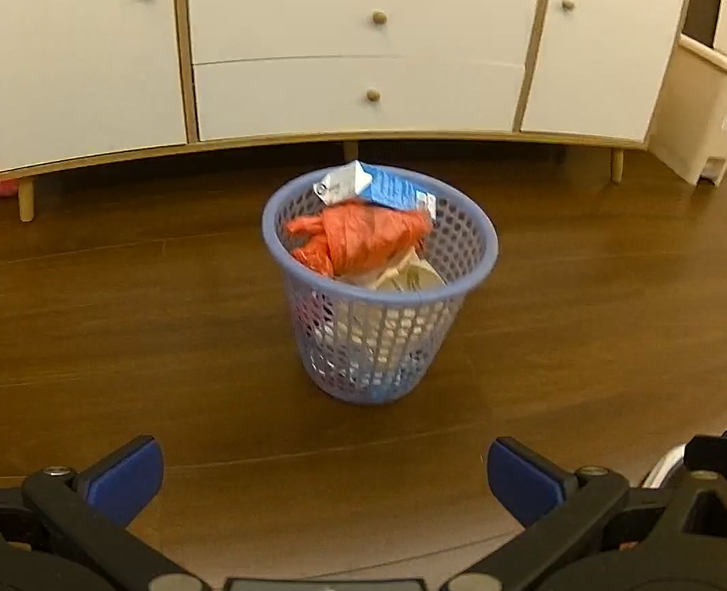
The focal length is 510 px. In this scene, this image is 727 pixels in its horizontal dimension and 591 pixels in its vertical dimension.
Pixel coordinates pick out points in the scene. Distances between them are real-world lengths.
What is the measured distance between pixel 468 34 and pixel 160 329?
666 millimetres

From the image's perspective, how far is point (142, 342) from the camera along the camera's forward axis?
0.642 metres

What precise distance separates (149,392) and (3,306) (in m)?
0.334

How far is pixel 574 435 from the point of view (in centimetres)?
59.8

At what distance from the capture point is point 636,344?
2.411ft

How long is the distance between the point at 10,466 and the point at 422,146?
3.363 feet

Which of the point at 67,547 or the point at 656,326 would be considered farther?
the point at 656,326

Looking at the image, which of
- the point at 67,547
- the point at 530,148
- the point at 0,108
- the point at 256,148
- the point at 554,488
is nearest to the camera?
the point at 67,547

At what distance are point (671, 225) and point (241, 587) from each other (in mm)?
1272

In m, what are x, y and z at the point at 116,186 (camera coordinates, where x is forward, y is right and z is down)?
(0.923, -0.500, -0.227)

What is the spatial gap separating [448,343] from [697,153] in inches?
43.62

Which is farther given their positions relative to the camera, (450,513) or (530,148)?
(530,148)

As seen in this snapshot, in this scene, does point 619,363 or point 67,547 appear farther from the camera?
point 619,363

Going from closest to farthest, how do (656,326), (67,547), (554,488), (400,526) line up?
(67,547)
(554,488)
(400,526)
(656,326)

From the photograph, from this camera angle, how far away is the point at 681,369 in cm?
70.4

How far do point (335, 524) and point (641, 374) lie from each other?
1.688 ft

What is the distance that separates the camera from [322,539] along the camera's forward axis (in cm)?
47.6

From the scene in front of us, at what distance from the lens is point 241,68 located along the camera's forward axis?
710mm

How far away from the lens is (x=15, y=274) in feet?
2.339

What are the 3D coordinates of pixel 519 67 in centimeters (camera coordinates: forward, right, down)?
(79.5, 28.0, -40.1)

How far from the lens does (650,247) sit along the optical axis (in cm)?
95.8

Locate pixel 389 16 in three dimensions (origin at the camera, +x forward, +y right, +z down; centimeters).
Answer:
(69.8, 4.6, -43.4)

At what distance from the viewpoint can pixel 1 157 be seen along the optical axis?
689mm
